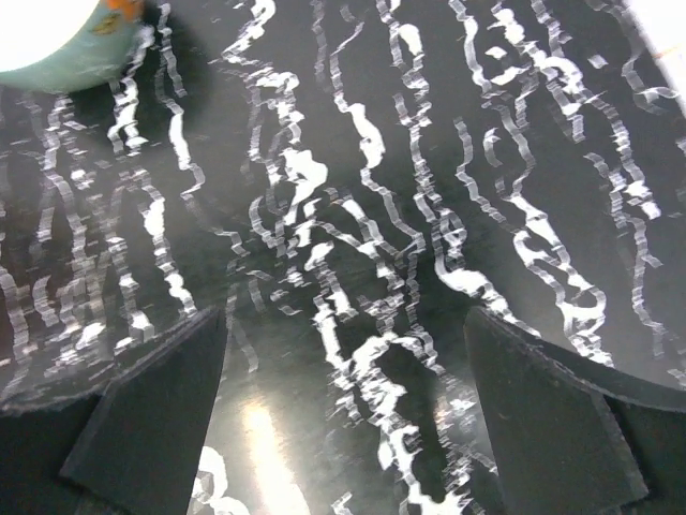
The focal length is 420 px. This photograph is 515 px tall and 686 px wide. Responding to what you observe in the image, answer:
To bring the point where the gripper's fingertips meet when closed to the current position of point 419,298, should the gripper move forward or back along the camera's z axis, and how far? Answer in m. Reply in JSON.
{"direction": "forward", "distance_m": 0.138}

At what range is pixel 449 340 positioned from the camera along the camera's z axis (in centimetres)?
28.0

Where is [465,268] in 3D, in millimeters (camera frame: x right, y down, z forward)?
(81, 5, 286)

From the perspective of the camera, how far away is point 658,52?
289 mm

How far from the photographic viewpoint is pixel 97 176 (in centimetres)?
34.3

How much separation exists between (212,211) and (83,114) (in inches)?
6.10

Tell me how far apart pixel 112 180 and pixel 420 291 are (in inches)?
10.35

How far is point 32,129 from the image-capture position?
361mm

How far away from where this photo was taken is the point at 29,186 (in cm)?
35.2

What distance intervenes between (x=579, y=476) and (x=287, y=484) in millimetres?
248

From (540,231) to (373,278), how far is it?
0.385 ft

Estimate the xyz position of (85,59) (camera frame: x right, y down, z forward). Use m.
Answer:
(-0.189, -0.146, 0.300)

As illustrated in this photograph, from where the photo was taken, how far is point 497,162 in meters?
0.294

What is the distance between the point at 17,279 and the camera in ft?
1.114

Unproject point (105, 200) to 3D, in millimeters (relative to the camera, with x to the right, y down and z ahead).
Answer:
(-196, -50, 339)

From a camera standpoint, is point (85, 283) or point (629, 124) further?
point (85, 283)

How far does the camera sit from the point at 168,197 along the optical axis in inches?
12.99

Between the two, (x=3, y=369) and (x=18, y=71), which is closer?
(x=18, y=71)

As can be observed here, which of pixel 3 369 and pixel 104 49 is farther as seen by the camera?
pixel 3 369

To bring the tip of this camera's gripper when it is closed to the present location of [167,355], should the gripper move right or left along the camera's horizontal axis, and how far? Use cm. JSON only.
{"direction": "left", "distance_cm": 4.2}

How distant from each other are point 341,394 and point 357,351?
0.031 m

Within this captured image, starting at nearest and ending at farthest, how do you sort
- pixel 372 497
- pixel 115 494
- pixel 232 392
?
pixel 115 494
pixel 372 497
pixel 232 392

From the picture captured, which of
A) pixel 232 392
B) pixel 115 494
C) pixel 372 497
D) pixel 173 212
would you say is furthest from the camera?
pixel 173 212

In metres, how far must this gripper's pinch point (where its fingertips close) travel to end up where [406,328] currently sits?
0.145

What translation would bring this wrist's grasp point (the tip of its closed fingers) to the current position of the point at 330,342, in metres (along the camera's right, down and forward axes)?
(-0.010, 0.037, 0.143)

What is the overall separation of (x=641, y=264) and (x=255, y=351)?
10.44 inches

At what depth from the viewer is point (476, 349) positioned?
13.6cm
